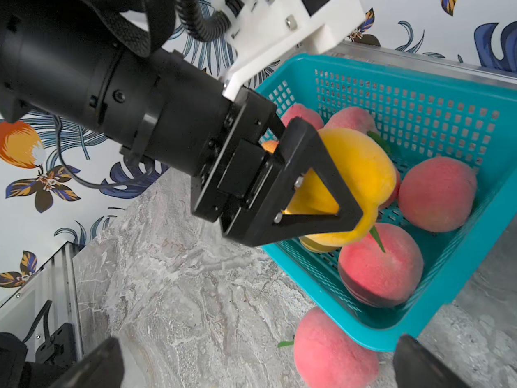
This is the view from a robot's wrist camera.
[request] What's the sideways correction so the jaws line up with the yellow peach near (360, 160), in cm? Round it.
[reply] Right: 7 cm
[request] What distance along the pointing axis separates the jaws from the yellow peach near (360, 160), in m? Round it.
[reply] Roughly 0.12 m
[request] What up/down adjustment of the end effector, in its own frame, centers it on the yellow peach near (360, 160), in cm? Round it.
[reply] Up: 2 cm
